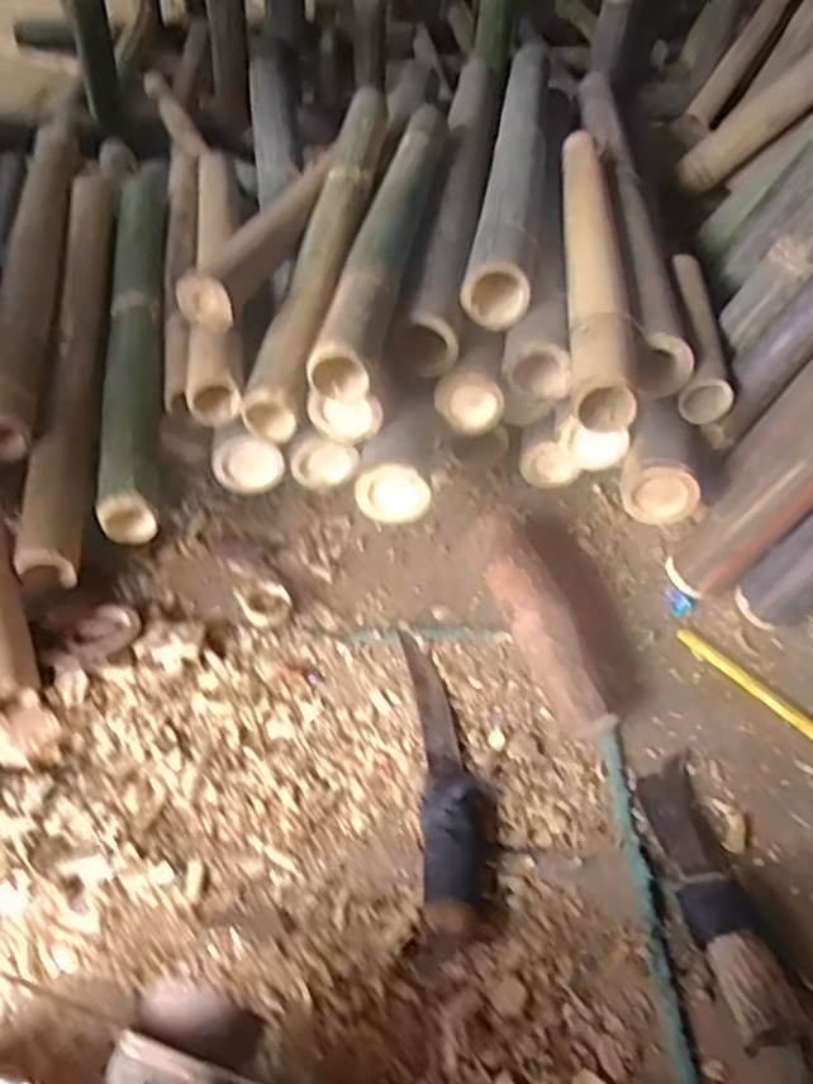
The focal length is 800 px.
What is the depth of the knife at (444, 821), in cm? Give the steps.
Edges: (409, 634), (426, 974)
True size across the line of sight ~ 29.3 cm
Apparent size = sqrt((426 - 409)**2 + (974 - 634)**2) = 340 px
Depth = focal length * true size / apparent size = 800 * 29.3 / 340 = 68.9 cm
